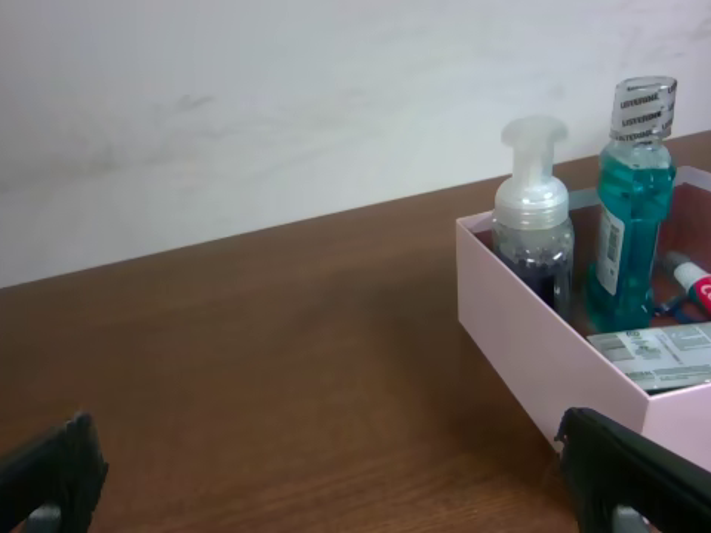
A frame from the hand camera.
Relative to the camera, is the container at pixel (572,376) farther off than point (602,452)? yes
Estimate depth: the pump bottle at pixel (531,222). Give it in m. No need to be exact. 0.29 m
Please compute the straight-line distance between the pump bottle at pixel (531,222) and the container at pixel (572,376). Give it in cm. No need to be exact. 9 cm
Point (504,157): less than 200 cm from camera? yes
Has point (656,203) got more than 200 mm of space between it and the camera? yes
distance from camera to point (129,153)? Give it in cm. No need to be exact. 56 cm
